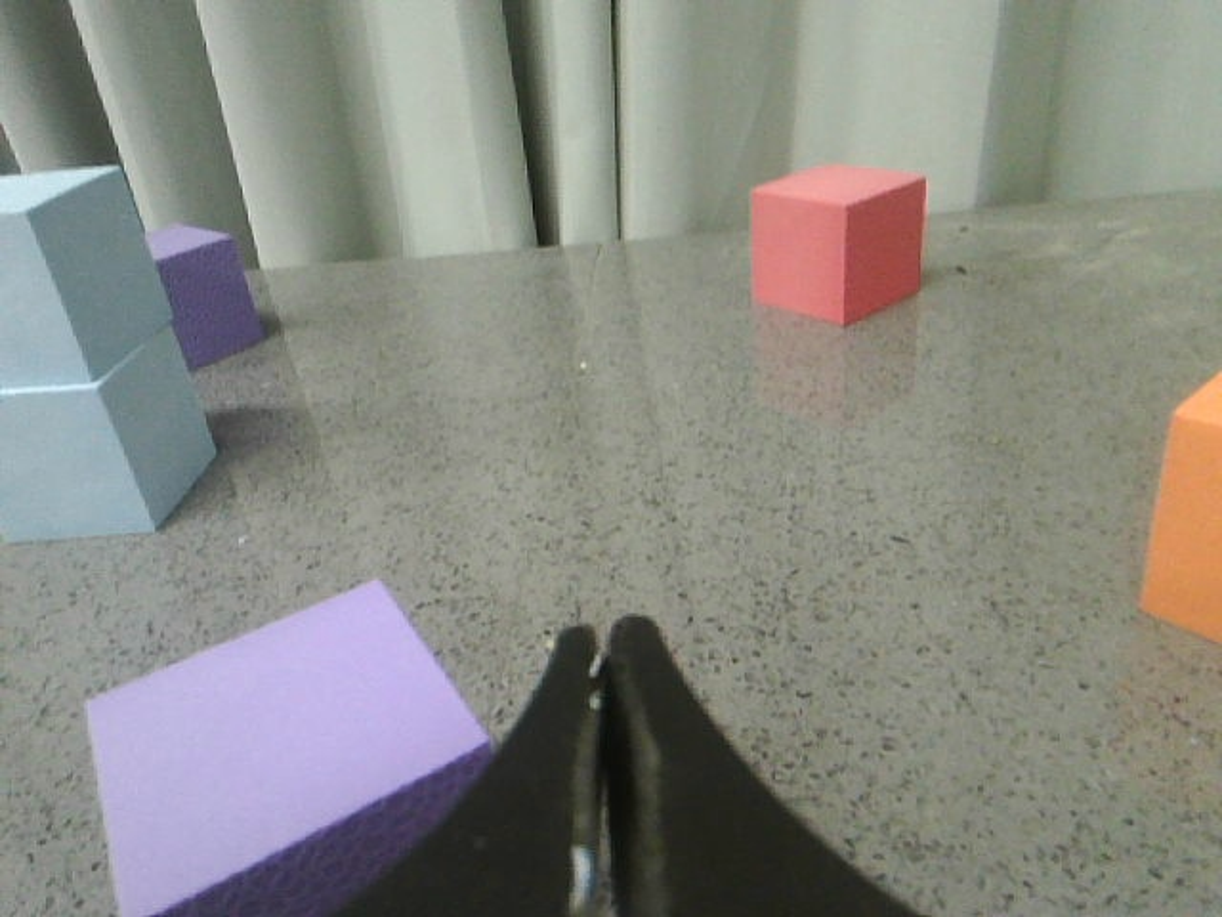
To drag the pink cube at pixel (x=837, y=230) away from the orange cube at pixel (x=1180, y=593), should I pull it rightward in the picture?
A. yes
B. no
B

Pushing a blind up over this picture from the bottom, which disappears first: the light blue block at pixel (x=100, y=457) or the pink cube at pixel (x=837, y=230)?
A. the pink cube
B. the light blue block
B

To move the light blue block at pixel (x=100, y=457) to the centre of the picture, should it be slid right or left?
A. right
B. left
A

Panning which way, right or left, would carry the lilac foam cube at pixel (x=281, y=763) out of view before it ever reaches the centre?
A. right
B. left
A

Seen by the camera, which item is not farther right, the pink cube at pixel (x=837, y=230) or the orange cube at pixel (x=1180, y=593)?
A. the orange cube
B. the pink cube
B

